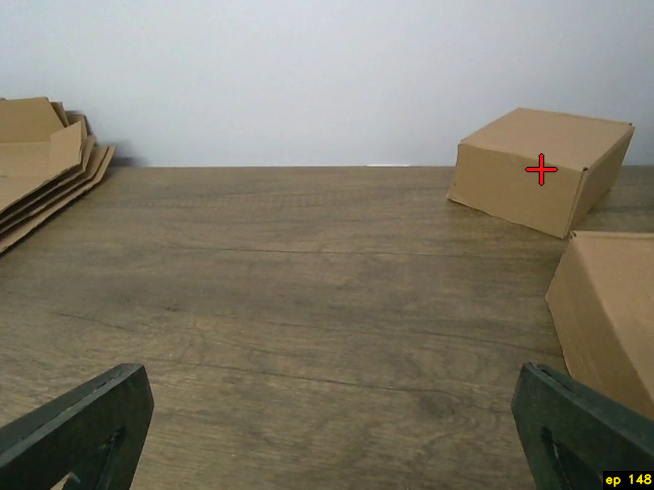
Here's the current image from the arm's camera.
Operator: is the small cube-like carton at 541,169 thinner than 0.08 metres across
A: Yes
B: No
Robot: B
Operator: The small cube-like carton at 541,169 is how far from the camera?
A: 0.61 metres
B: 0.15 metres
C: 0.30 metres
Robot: C
